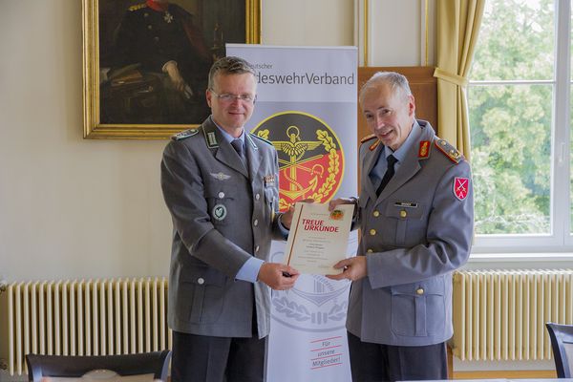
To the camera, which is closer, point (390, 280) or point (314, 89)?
point (390, 280)

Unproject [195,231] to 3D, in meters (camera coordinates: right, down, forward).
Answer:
(-0.30, 0.13, 2.20)

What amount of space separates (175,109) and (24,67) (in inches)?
34.9

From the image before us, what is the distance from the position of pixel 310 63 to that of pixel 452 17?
1128mm

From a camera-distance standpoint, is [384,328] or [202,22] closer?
[384,328]

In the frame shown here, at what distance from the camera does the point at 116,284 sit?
150 inches

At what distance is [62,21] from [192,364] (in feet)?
7.89

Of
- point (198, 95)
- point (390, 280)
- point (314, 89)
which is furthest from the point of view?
point (198, 95)

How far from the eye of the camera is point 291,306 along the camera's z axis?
130 inches

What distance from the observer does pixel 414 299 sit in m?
2.10

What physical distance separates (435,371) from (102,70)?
102 inches

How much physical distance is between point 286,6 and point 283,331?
1.87m

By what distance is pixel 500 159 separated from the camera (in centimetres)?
426

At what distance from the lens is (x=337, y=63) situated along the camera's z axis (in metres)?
3.27

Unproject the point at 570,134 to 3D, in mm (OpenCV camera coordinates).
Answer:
(1776, -355, 4195)

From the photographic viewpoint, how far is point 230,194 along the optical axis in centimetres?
226

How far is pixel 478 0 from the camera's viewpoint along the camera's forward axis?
154 inches

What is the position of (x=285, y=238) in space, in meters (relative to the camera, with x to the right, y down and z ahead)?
(-0.01, 0.17, 2.46)

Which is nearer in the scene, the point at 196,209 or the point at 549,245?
the point at 196,209

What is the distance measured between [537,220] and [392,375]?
2.54m

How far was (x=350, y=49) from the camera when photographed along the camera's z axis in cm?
326

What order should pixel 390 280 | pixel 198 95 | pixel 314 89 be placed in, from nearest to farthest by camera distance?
pixel 390 280
pixel 314 89
pixel 198 95

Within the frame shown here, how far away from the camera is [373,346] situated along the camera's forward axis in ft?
7.03
